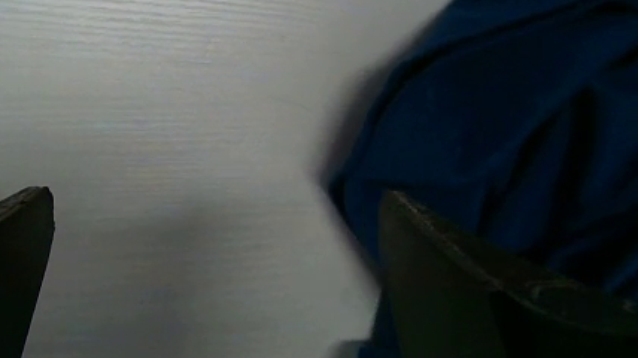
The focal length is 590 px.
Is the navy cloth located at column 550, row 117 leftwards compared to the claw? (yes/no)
no
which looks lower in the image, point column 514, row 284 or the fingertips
point column 514, row 284
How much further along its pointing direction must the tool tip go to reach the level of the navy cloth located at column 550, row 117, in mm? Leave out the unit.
76
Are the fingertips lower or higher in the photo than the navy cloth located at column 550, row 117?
lower
